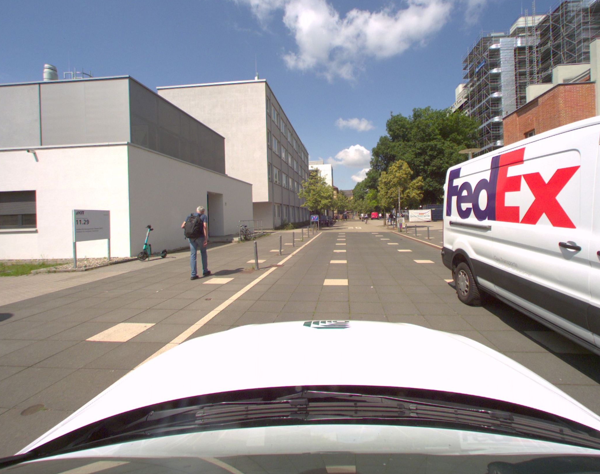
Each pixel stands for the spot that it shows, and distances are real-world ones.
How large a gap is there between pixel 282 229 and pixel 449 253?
27.2 meters

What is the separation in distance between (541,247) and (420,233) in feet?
65.5

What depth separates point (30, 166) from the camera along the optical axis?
1183 centimetres

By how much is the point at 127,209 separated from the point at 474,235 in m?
11.7

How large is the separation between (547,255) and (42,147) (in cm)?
1894

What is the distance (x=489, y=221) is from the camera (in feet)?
12.5

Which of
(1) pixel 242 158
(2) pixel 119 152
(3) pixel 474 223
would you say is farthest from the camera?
(1) pixel 242 158

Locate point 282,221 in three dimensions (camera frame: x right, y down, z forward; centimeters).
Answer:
(-208, -201, 3651)

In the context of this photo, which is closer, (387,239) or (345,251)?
(345,251)

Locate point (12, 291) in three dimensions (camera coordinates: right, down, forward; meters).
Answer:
(-6.48, 1.18, 7.07)

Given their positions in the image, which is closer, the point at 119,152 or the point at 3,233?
the point at 119,152

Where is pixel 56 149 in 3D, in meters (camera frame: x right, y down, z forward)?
(-11.55, -4.17, 14.19)

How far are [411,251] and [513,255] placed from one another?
28.3 feet

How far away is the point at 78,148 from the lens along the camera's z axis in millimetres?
11424

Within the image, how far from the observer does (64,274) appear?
897 centimetres

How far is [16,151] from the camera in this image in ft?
47.2

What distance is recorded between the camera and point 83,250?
11783 mm

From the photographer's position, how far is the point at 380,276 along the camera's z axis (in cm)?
712

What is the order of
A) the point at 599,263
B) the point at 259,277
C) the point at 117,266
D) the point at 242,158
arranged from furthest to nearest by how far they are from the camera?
the point at 242,158 > the point at 117,266 > the point at 259,277 > the point at 599,263

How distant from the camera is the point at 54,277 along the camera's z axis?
8491 mm

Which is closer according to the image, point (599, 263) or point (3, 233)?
point (599, 263)

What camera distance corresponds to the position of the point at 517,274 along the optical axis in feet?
10.6

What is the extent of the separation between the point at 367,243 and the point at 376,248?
245 cm
